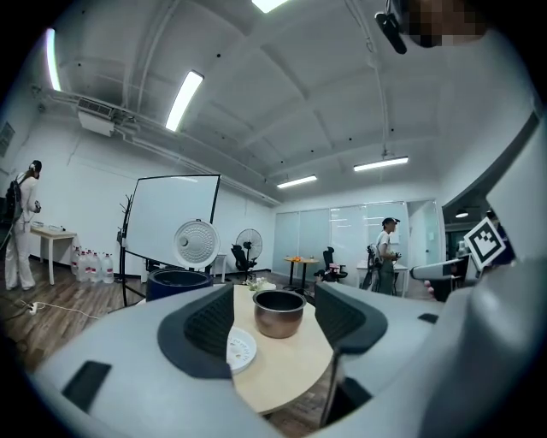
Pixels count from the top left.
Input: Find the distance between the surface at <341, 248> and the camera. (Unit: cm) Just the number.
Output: 345.1
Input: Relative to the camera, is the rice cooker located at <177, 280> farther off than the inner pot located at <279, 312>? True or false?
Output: true
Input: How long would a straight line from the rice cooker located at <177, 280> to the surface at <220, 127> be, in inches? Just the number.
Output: 137.0
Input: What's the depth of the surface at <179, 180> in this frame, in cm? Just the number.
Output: 108.9
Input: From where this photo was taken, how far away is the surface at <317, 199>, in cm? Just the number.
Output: 425.9
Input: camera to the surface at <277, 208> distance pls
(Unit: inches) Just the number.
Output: 209.4
